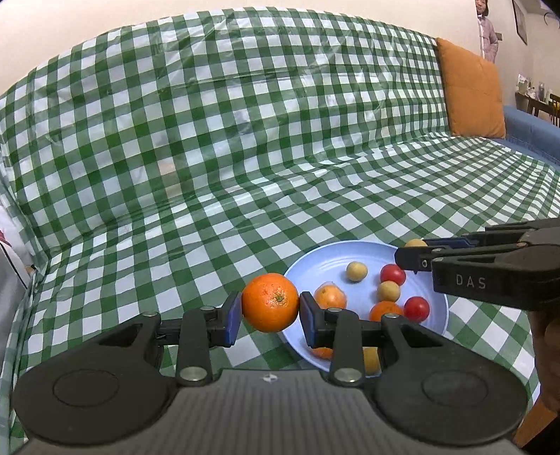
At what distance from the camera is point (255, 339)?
0.27 meters

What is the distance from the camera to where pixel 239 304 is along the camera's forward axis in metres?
0.13

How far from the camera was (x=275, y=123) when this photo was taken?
57.0cm

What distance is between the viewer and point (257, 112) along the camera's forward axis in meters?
0.55

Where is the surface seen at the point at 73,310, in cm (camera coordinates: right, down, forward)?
(-31.2, 12.4, 29.2)

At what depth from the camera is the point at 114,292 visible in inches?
12.91

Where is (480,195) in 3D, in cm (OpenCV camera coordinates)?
(47.2, -7.8, 48.4)

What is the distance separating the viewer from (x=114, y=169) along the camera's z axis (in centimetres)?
44.2

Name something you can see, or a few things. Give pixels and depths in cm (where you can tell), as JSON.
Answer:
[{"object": "blue plate", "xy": [322, 263], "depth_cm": 34.3}, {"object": "wrapped orange fruit", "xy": [331, 297], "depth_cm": 26.1}, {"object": "orange cushion", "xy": [470, 90], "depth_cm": 77.4}, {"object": "person", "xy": [487, 30]}, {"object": "checked cloth", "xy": [208, 174], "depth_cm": 54.0}]

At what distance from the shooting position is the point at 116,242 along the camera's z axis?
43.7cm

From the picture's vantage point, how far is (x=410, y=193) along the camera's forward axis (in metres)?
0.49

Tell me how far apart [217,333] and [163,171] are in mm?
480

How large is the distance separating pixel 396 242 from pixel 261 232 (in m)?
0.22

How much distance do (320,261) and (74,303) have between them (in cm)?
38.2

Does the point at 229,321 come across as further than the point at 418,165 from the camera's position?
No

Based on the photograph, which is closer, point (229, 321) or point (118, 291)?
point (229, 321)

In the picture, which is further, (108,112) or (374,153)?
(374,153)

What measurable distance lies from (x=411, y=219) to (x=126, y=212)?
1.802 ft
